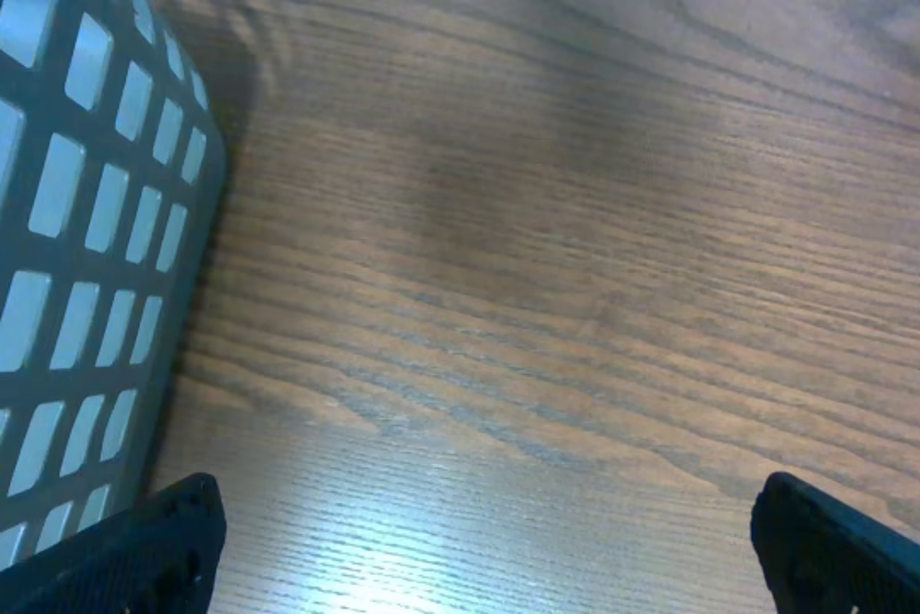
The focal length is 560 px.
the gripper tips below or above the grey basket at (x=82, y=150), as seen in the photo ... below
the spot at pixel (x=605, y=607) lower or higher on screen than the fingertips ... lower
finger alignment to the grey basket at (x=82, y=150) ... left by 109 mm; up by 45 mm
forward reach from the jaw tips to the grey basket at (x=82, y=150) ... 82 mm
